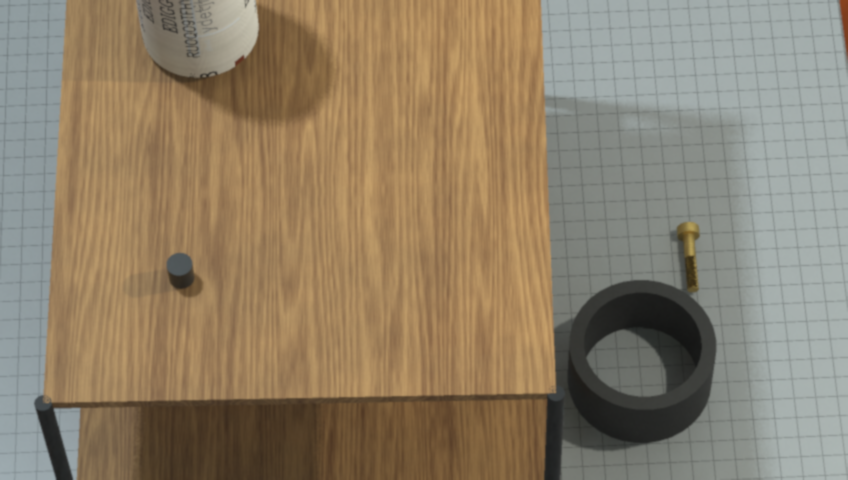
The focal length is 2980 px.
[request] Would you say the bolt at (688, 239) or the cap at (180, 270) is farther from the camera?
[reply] Of the two, the bolt at (688, 239) and the cap at (180, 270), the farther is the bolt.
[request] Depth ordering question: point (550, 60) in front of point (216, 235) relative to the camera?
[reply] No.
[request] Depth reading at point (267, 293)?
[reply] The estimated depth of point (267, 293) from the camera is 1.66m.
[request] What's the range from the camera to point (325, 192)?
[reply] From the viewpoint of this photo, point (325, 192) is 1.69m away.
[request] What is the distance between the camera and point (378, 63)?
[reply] In camera coordinates, point (378, 63) has a depth of 1.73m.
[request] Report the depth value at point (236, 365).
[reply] The picture puts point (236, 365) at a depth of 1.64m.
